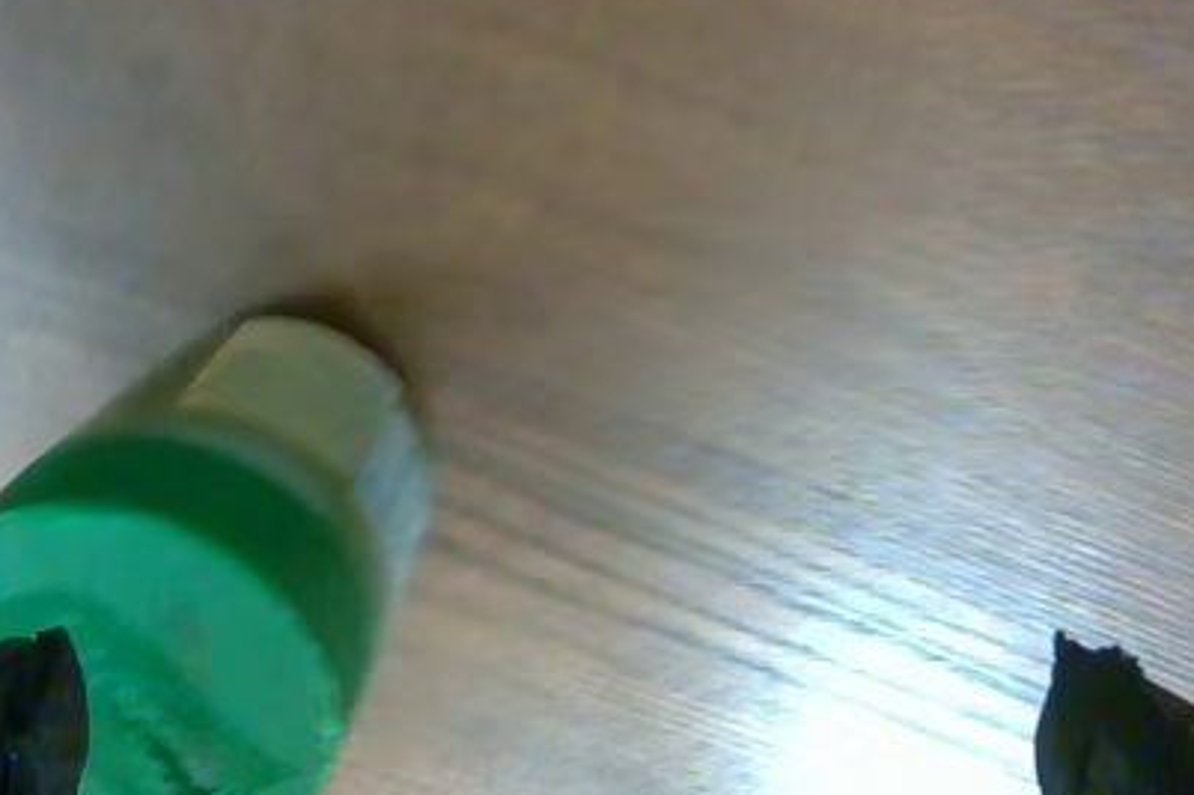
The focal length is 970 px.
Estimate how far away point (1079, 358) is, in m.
0.197
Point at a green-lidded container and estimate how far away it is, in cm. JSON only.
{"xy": [203, 534], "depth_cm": 13.2}
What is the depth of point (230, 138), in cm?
19.2
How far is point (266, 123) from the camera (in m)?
0.191
